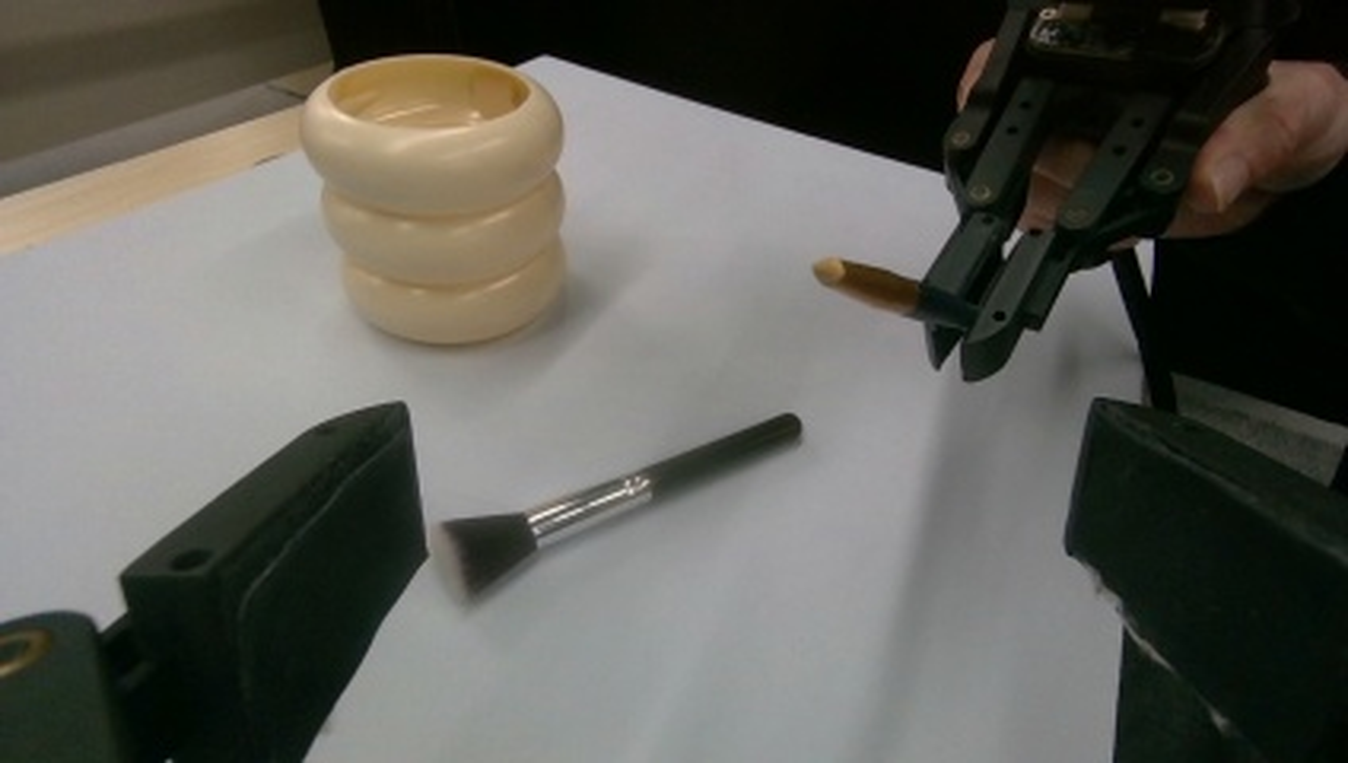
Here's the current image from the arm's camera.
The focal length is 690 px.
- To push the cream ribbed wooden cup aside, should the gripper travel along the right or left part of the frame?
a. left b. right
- a
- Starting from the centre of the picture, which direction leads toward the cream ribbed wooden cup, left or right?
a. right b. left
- b
